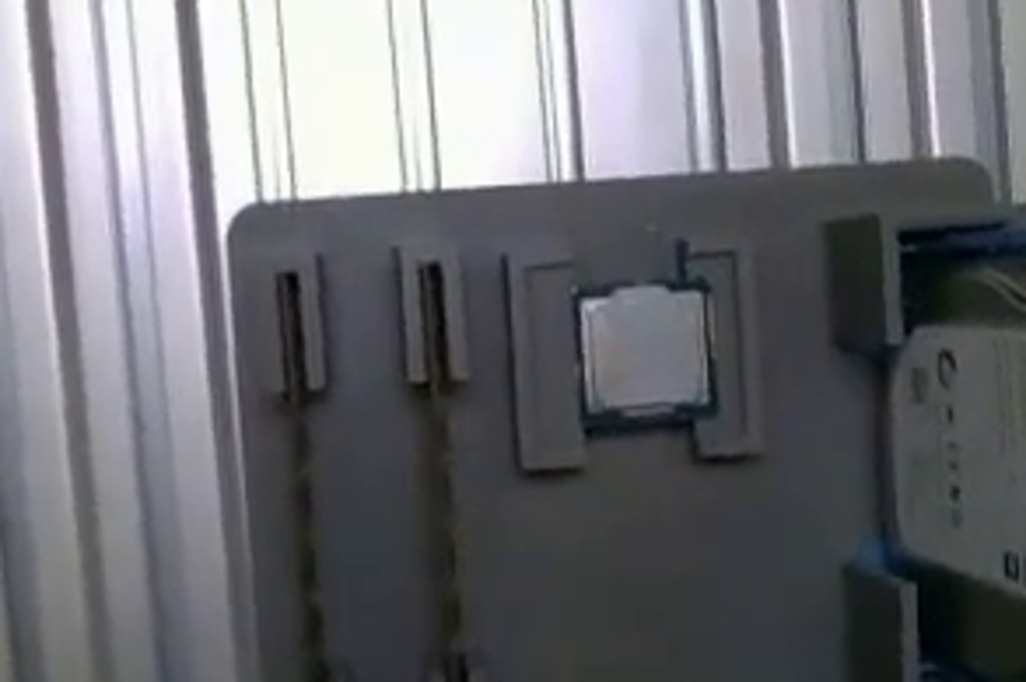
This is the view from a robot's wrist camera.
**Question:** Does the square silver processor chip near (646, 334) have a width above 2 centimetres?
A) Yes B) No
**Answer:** A

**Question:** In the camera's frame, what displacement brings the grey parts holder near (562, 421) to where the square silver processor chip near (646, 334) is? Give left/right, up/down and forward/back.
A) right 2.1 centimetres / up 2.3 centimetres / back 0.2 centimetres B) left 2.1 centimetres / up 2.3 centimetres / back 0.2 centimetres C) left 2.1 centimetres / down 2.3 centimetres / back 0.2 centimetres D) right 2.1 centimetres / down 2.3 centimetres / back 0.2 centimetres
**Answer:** A

